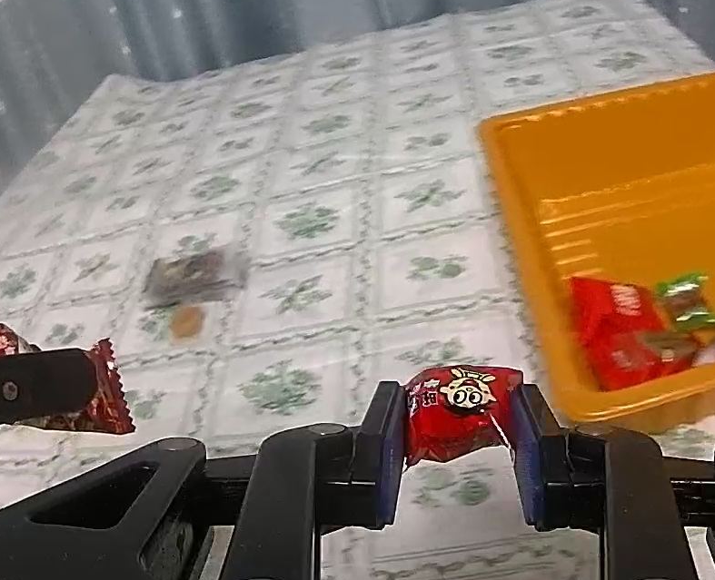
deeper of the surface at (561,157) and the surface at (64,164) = surface at (64,164)
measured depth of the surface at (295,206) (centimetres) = 56.4
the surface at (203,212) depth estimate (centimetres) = 60.0
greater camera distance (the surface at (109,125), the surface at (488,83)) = surface at (109,125)
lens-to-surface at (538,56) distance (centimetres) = 67.3
